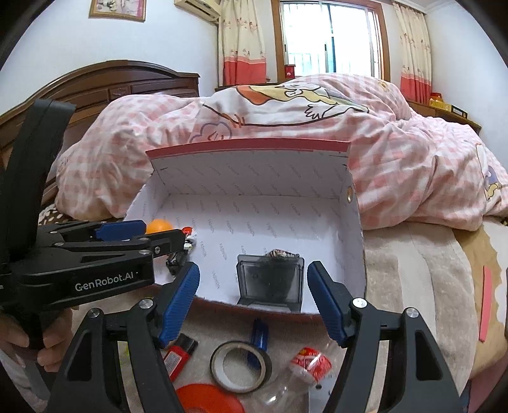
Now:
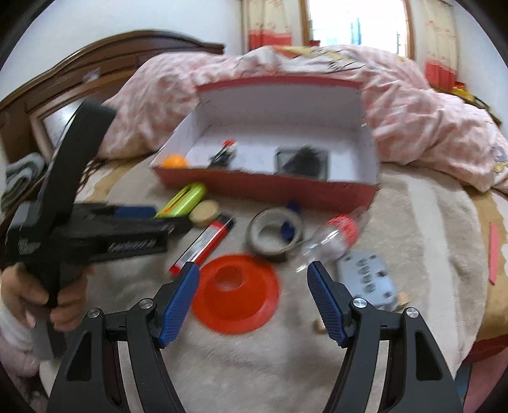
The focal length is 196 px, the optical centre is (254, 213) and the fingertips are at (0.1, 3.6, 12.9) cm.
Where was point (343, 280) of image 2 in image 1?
out of view
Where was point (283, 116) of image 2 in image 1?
[250, 186]
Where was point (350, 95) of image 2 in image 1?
[332, 159]
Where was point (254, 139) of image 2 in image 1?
[217, 219]
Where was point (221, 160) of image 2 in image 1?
[178, 261]
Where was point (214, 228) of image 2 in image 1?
[175, 356]
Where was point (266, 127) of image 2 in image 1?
[231, 201]
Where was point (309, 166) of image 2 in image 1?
[278, 276]
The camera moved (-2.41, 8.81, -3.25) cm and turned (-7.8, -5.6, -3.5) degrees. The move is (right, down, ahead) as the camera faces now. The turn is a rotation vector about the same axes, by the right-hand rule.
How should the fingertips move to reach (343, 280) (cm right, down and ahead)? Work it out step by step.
Same point in image 1: out of view, so can't triangulate
Depth by eye ≈ 12.7 cm
Right of the camera ≈ 6.6 cm
Down from the camera ≈ 4.9 cm
From the fingertips = (right, down, depth) − fingertips = (6.6, 4.9, 12.7) − (0.1, 3.6, 12.9) = (6.5, 1.3, -0.2) cm
Is that point where the fingertips would close? no
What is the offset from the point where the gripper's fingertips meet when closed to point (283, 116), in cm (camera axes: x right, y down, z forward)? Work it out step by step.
Same point in image 1: (250, 186)
Lens distortion: too large to triangulate
Depth by eye ≈ 29.5 cm
Right of the camera ≈ 4.8 cm
Down from the camera ≈ -16.1 cm
From the fingertips = (right, down, depth) − fingertips = (4.8, -16.1, 29.5) − (0.1, 3.6, 12.9) = (4.7, -19.7, 16.6) cm
Is that point where the fingertips would close? no
